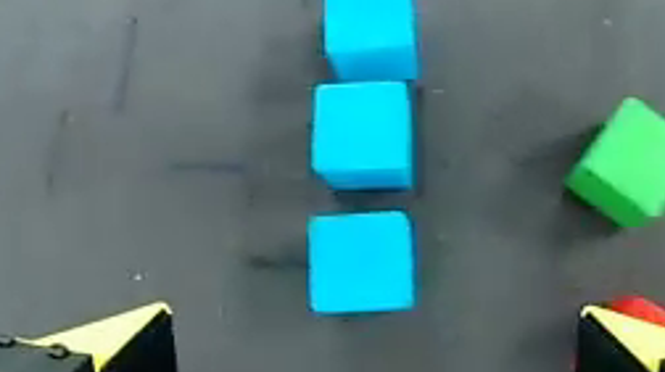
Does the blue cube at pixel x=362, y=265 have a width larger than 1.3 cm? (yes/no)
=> yes
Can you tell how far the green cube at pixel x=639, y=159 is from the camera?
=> 16.6 cm
